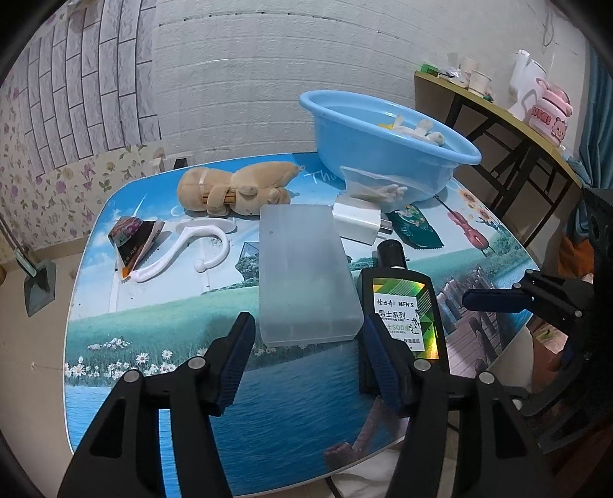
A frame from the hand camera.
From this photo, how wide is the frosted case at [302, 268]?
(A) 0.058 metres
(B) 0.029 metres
(A)
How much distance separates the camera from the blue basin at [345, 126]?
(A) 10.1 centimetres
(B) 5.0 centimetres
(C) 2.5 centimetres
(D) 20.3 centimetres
(D)
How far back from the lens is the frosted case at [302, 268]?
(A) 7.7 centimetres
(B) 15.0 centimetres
(B)
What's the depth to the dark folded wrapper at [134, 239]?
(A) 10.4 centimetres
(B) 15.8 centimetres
(B)
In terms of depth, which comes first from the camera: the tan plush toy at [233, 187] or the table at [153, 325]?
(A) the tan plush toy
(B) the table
(B)
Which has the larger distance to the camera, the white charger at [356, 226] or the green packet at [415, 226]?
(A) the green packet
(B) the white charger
(A)
